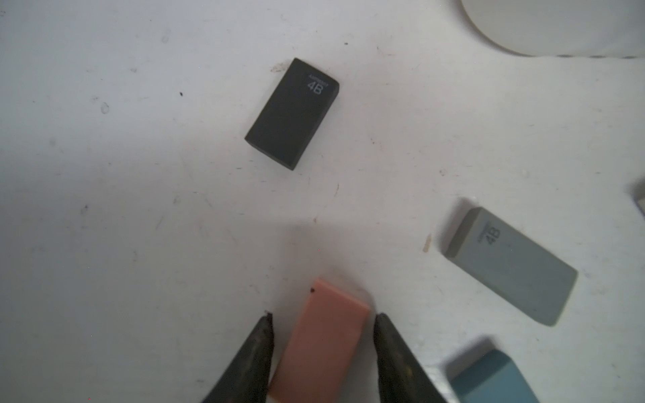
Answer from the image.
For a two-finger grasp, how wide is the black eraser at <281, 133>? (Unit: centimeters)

I'd estimate 2.5 centimeters.

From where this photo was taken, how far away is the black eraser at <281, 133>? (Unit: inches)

It's 4.0 inches away.

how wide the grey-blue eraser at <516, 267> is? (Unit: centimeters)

Just about 2.5 centimeters.

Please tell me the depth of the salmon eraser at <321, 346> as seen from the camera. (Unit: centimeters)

8.9 centimeters, roughly.

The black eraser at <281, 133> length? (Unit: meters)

Probably 0.044 meters.

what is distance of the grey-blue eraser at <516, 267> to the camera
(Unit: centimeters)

I'd say 9.1 centimeters.

